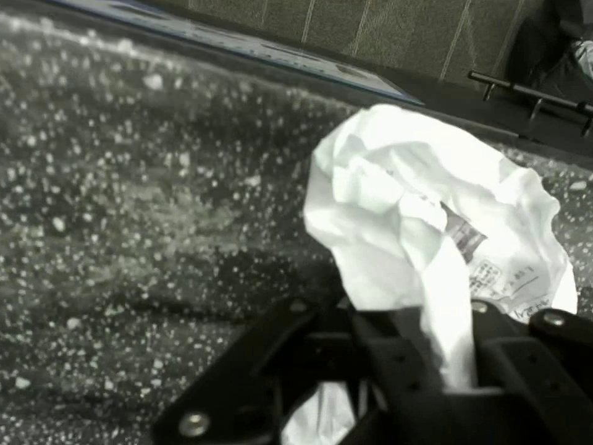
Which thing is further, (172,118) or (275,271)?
(275,271)

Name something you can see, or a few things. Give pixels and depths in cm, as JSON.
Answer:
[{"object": "crumpled paper", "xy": [378, 222], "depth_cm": 13.0}]

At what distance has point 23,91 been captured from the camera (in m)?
0.14

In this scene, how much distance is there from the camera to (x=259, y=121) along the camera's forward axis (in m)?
0.14

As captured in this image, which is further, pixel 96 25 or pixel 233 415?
pixel 96 25

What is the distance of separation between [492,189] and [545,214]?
19 mm

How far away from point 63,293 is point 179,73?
3.60 inches

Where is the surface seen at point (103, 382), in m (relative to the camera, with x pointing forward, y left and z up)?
(0.189, 0.077, -0.064)

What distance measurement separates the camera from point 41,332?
17.9 centimetres

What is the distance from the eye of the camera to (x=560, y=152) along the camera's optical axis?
0.16 m

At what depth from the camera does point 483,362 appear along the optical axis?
3.95 inches

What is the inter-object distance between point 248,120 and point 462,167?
2.68 inches

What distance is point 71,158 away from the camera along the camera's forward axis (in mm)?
150

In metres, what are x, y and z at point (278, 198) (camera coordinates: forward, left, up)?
(0.156, 0.006, 0.008)

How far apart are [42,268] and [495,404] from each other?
153 mm

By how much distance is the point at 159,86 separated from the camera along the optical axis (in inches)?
5.55

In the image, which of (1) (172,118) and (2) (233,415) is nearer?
(2) (233,415)

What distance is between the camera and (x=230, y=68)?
0.460 ft
